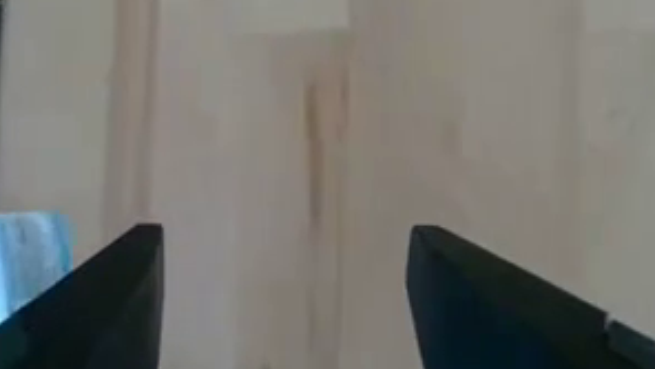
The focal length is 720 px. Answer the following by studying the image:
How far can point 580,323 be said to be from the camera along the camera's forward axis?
0.253 ft

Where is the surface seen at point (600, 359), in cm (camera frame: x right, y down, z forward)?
(2.5, 1.6, 7.1)

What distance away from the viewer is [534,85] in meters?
0.294

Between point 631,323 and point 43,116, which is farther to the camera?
point 43,116

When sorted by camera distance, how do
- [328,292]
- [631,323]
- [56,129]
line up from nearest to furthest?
[631,323], [328,292], [56,129]

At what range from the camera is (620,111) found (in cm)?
28.7

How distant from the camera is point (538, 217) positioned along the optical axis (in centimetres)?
29.4

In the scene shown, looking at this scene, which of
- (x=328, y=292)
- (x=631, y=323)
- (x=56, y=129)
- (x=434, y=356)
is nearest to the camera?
(x=434, y=356)

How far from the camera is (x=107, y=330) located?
0.228 feet

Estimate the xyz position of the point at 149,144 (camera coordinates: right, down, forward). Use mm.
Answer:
(-84, -19, 331)

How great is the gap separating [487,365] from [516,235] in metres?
0.212

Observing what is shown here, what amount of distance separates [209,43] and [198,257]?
9.8 cm

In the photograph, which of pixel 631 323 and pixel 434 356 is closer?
pixel 434 356

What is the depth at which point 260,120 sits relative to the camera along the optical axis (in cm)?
31.9

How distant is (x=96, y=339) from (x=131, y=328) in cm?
1.2

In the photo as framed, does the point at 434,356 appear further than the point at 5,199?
No

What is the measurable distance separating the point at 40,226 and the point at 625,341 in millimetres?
299

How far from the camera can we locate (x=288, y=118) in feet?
1.036

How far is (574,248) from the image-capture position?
0.291m

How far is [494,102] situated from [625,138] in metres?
0.049

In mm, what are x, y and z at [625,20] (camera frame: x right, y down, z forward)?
(113, -63, 287)

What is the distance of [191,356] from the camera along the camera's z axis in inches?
12.78

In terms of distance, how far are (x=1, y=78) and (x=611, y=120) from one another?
28.4 centimetres
